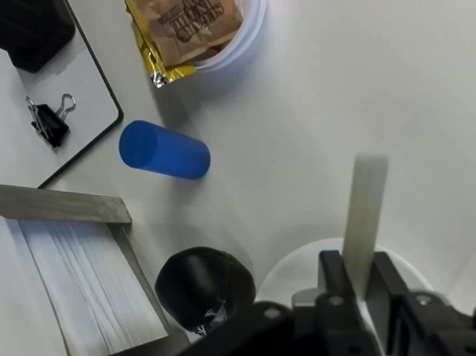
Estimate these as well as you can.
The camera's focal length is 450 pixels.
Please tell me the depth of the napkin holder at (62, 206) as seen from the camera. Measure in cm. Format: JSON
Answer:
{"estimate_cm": 30.0}
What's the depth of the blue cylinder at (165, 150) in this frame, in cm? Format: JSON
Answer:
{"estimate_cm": 28.2}
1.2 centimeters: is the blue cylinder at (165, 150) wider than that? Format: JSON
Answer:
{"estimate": true}
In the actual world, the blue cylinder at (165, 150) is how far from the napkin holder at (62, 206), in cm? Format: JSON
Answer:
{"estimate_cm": 8.3}
